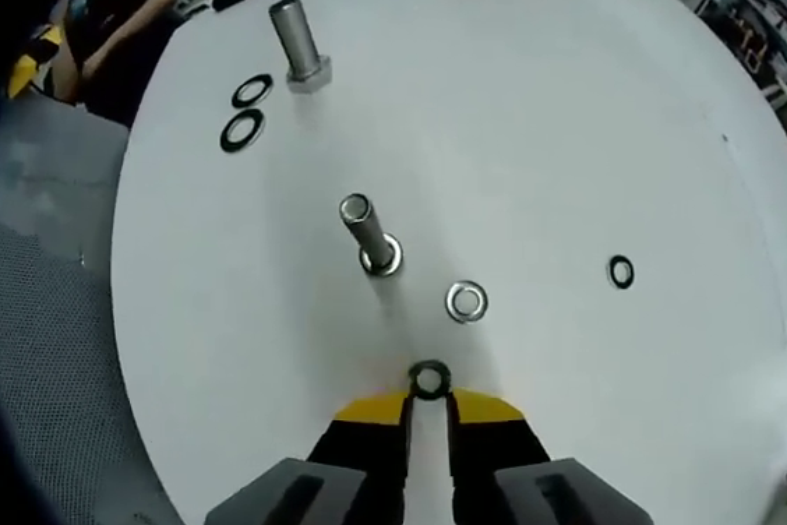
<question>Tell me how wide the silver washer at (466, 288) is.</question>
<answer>1.9 cm</answer>
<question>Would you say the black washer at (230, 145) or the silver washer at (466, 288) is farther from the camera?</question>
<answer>the black washer</answer>
